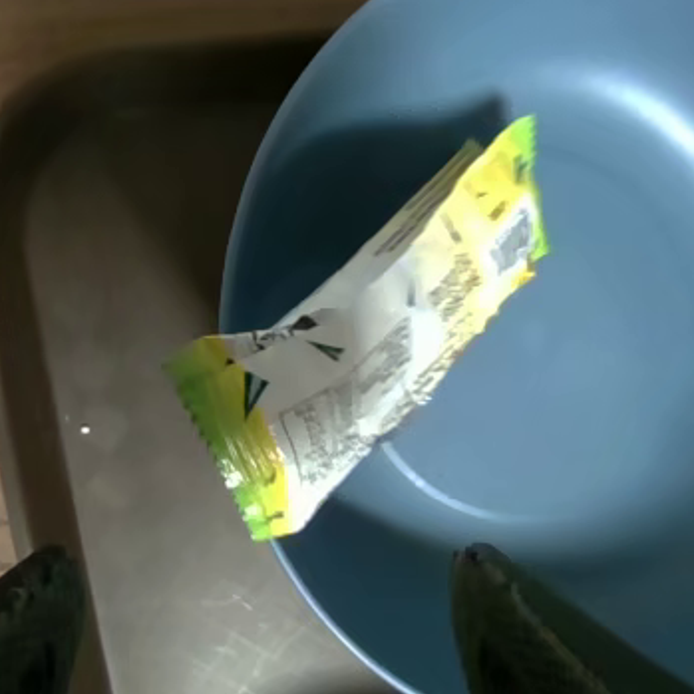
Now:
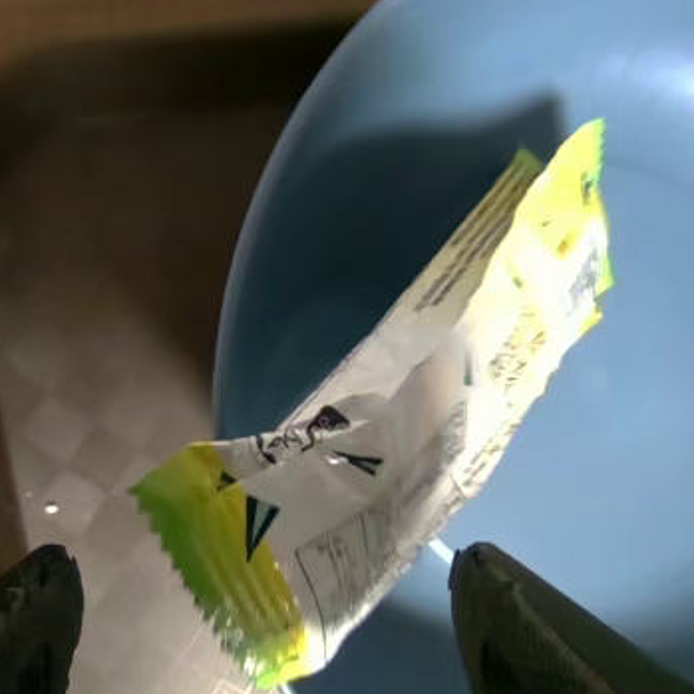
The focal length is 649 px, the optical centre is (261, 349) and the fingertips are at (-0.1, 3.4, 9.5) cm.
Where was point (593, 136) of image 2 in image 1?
[527, 128]
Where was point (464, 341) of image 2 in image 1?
[408, 272]
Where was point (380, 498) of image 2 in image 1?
[342, 380]
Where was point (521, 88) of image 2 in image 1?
[471, 89]
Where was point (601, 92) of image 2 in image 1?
[538, 93]
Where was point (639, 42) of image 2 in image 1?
[569, 49]
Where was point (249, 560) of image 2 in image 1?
[246, 420]
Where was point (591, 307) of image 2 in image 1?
[524, 266]
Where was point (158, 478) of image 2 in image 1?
[180, 358]
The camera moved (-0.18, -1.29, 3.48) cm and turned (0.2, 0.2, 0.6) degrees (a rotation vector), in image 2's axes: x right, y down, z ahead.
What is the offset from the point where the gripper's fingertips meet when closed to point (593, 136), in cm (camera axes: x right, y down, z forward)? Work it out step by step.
In image 1: (527, 128)
Lens distortion: small
With the camera's turn undone = (527, 128) rotated by (-0.2, -0.2, -0.6) degrees = (522, 128)
Shift in x = 522 − 593 = -71 px
Pixels from centre = 522 − 261 = 261 px
Depth = (focal length × move right − pixels from centre × move ahead) / shift = (649 × (-0.18) − 261 × 3.48) / (-71) = (-116.82 − 908.28) / (-71) = -1025.1 / (-71) = 14.4 cm
Right of the camera = (x − centre x) × depth / focal length = (593 − 261) × 14.4 / 649 = 7.4 cm
Down from the camera = (y − centre y) × depth / focal length = (136 − 349) × 14.4 / 649 = -4.7 cm
Offset = (right, down, depth) − fingertips = (7.4, -4.7, 14.4) − (-0.1, 3.4, 9.5) = (7.5, -8.1, 4.9) cm
Would the fingertips close on that exact spot? no
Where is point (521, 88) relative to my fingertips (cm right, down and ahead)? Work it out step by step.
In image 1: (471, 89)
Lens distortion: small
With the camera's turn undone = (471, 89) rotated by (-0.2, -0.2, -0.6) degrees = (465, 90)
Shift in x = 465 − 521 = -56 px
Pixels from centre = 465 − 261 = 204 px
Depth = (focal length × move right − pixels from centre × move ahead) / shift = (649 × (-0.18) − 204 × 3.48) / (-56) = (-116.82 − 709.92) / (-56) = -826.74 / (-56) = 14.8 cm
Right of the camera = (x − centre x) × depth / focal length = (521 − 261) × 14.8 / 649 = 5.9 cm
Down from the camera = (y − centre y) × depth / focal length = (88 − 349) × 14.8 / 649 = -6.0 cm
Offset = (right, down, depth) − fingertips = (5.9, -6.0, 14.8) − (-0.1, 3.4, 9.5) = (6.0, -9.4, 5.3) cm
Would the fingertips close on that exact spot? no
